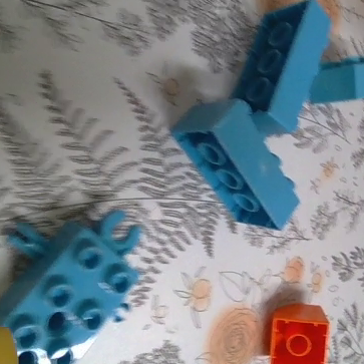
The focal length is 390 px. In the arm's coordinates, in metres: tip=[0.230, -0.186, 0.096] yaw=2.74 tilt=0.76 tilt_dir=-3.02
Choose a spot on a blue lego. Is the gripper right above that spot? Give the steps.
Blue lego: pixel (66, 308)
Spot straight below the gripper: (97, 281)
Offset right in the picture ≈ -0.013 m
Offset up in the picture ≈ -0.008 m
Picture right, in the arm's axes = (cos(yaw), sin(yaw)) = (cos(2.74), sin(2.74)) = (-0.920, 0.391)
Picture up, in the arm's axes = (-sin(yaw), cos(yaw)) = (-0.391, -0.920)
Move = offset right * picture right + offset up * picture up = -0.013 * (-0.920, 0.391) + (-0.008) * (-0.391, -0.920) = (0.015, 0.002) m
New position = tip + move = (0.230, -0.186) + (0.015, 0.002) = (0.245, -0.184) m
Distance to move = sqrt(0.015^2 + 0.002^2) = 0.015 m
Lined up (within 0.02 m)? 0.015 < 0.02, so yes
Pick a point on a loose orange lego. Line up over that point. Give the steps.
Loose orange lego: pixel (297, 339)
Spot straight below the gripper: (97, 281)
Offset right in the picture ≈ 0.118 m
Offset up in the picture ≈ -0.061 m
Picture right, in the arm's axes = (cos(yaw), sin(yaw)) = (cos(2.74), sin(2.74)) = (-0.920, 0.391)
Picture up, in the arm's axes = (-sin(yaw), cos(yaw)) = (-0.391, -0.920)
Move = offset right * picture right + offset up * picture up = 0.118 * (-0.920, 0.391) + (-0.061) * (-0.391, -0.920) = (-0.085, 0.102) m
New position = tip + move = (0.230, -0.186) + (-0.085, 0.102) = (0.145, -0.084) m
Distance to move = sqrt((-0.085)^2 + 0.102^2) = 0.133 m
Lined up already (within 0.02 m)? 0.133 >= 0.02, so no
